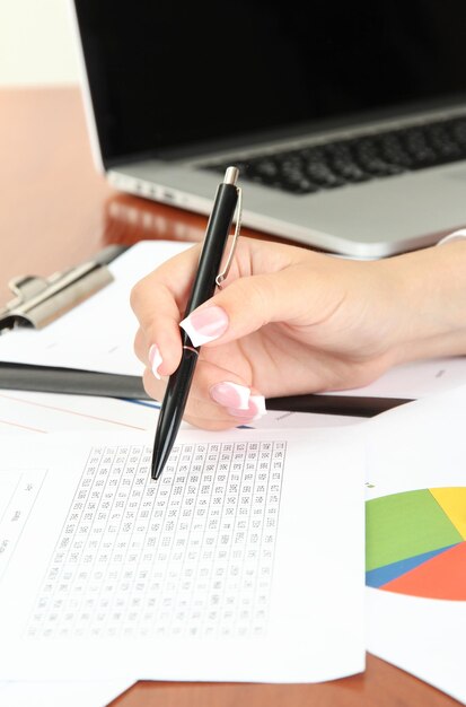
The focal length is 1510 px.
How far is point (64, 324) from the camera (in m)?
0.737
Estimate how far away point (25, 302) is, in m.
0.748
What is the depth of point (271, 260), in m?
0.650
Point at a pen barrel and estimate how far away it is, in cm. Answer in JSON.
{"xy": [213, 245], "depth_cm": 62.1}
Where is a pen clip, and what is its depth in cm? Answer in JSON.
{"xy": [234, 241], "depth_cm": 62.8}
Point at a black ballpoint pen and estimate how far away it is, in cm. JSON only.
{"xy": [196, 298], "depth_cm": 60.9}
